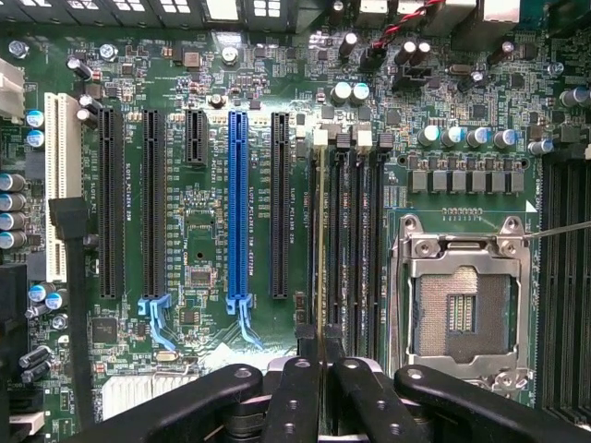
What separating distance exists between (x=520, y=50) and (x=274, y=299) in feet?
0.603

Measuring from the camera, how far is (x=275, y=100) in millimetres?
182

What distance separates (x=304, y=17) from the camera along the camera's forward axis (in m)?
0.178

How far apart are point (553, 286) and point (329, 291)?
12.2cm

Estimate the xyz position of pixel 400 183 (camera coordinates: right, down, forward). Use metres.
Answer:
(0.054, -0.022, 0.187)

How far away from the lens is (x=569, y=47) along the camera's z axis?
19.2cm

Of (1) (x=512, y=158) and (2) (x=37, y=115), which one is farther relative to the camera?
(1) (x=512, y=158)

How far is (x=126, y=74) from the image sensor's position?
17.6 centimetres

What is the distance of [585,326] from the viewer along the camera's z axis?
19.4cm

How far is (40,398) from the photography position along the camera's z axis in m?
0.178

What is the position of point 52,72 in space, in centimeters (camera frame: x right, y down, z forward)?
(-11.7, -7.5, 17.4)

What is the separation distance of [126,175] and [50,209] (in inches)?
1.48

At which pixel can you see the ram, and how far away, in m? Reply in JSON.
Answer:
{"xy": [319, 248], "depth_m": 0.170}

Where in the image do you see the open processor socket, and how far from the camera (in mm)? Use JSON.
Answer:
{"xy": [460, 309], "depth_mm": 189}

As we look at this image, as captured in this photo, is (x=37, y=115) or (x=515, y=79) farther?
(x=515, y=79)

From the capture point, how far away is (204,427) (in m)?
0.088

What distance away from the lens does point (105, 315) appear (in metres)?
0.180

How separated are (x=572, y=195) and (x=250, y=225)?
0.170 m
